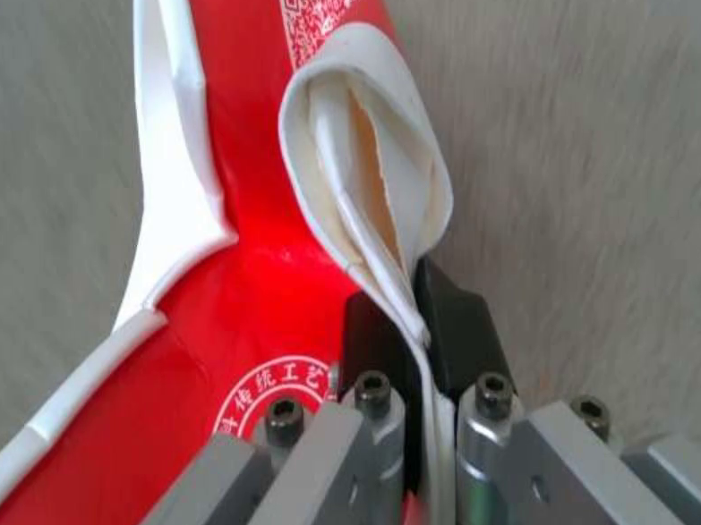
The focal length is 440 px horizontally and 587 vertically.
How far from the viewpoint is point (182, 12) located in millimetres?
157

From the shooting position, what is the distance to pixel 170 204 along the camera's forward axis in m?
0.171

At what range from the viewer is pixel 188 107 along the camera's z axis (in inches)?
6.35

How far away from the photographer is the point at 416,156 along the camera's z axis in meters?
0.132

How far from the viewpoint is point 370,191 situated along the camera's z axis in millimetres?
126

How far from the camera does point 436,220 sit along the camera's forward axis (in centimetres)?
13.7

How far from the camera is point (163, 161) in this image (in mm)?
171

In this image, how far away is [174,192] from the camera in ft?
0.558
